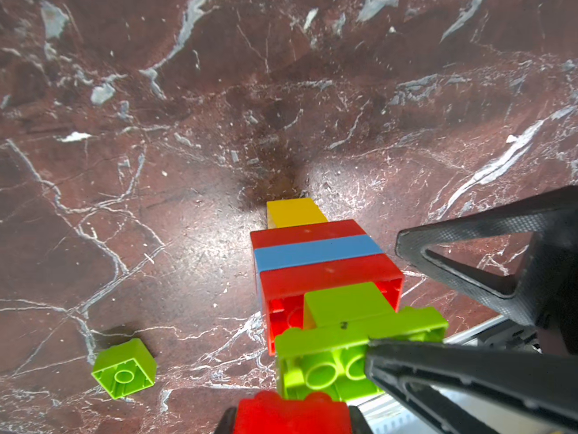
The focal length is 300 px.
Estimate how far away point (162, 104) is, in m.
0.17
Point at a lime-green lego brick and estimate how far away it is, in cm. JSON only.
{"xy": [126, 365], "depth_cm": 22.1}
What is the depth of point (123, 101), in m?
0.16
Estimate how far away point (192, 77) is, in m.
0.16
